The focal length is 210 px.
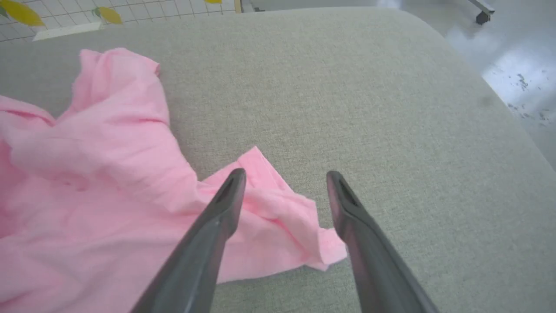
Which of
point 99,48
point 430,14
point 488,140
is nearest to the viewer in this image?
point 488,140

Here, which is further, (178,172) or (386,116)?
(386,116)

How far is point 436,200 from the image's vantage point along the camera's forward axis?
0.611ft

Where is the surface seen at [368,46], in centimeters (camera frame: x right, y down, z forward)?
(12.4, -15.0, 29.2)

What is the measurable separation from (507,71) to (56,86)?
135.8cm

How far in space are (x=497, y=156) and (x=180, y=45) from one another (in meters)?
0.387

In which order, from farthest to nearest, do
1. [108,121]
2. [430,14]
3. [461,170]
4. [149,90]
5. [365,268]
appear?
[430,14]
[461,170]
[149,90]
[108,121]
[365,268]

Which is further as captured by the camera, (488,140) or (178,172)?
(488,140)

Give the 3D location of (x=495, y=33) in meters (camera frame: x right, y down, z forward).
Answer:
(1.042, -0.588, 0.968)

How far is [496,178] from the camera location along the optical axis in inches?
7.87

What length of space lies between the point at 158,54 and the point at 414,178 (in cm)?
32.0

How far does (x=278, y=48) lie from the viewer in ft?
0.906

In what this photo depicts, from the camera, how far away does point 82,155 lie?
15.2 centimetres

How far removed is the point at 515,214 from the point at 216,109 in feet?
0.971

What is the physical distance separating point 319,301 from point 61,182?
22.1 centimetres

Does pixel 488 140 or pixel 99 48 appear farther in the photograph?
pixel 99 48

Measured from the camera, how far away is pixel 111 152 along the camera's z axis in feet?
0.507

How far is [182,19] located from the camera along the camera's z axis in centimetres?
31.5

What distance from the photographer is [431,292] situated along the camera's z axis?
0.152 m

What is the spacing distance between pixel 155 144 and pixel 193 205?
0.059 meters

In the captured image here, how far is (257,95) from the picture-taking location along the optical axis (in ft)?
0.754

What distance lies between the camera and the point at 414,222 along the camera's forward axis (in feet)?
0.577

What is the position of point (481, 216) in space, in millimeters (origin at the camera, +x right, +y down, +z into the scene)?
(177, 53, 181)
